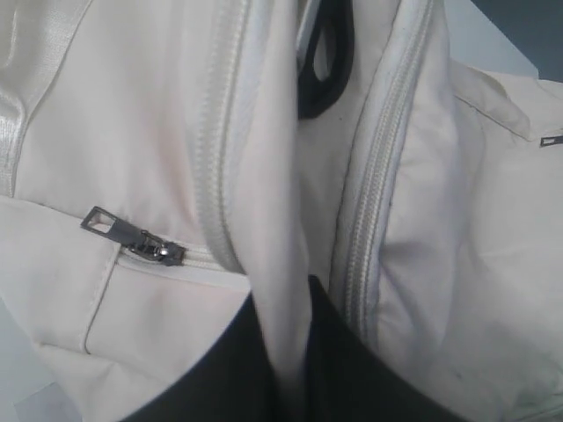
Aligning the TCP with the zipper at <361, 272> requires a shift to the right.
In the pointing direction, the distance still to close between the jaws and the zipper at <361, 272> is 0.01 metres.
